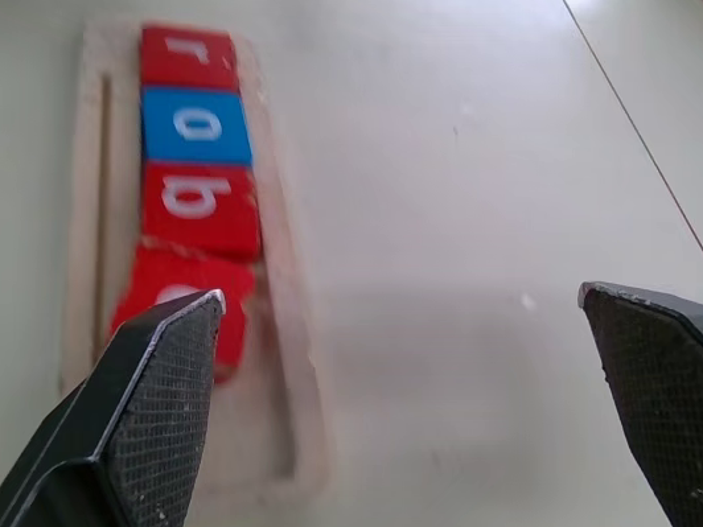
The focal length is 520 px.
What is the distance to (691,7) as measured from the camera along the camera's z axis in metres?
0.307

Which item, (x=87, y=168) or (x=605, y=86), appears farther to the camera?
(x=605, y=86)

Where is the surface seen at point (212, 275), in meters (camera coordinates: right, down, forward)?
(-0.037, 0.003, 0.135)

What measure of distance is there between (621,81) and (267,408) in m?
0.228

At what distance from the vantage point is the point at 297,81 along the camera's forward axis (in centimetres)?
20.8

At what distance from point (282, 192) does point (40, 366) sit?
0.280ft

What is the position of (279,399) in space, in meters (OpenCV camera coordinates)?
(-0.019, 0.035, 0.131)

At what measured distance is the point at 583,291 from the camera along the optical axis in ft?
0.346

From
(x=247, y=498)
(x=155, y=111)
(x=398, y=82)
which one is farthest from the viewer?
(x=398, y=82)

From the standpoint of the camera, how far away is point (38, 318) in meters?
0.124

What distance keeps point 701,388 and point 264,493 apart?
0.090m

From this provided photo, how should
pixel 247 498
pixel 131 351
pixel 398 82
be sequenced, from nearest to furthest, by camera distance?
pixel 131 351 < pixel 247 498 < pixel 398 82

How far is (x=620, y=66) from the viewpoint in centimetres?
25.7

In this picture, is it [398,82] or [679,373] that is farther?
[398,82]

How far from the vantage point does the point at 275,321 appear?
0.471 ft

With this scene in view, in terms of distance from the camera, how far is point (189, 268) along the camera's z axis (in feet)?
0.439

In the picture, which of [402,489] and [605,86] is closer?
[402,489]

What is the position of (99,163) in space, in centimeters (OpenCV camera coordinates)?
(-7.4, -3.0, 15.1)

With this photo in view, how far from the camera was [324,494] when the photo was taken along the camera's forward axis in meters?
0.123

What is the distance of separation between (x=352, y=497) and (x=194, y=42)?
15.8 centimetres

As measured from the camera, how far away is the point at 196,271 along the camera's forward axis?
0.440ft

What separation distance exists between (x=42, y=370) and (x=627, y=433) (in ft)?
0.401

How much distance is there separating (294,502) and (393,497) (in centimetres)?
2.5
